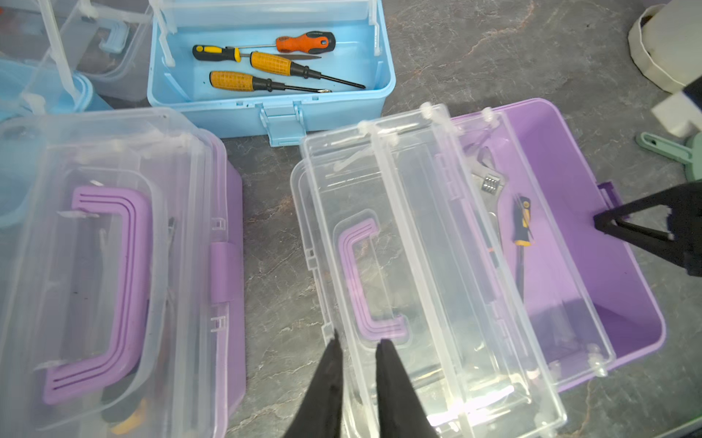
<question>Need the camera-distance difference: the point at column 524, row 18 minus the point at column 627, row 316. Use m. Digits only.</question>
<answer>0.159</answer>
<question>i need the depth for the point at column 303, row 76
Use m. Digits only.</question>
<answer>0.351</answer>
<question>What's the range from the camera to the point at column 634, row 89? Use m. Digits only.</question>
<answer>0.404</answer>
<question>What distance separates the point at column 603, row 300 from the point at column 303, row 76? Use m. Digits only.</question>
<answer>0.458</answer>
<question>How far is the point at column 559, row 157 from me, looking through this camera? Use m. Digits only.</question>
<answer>0.289</answer>
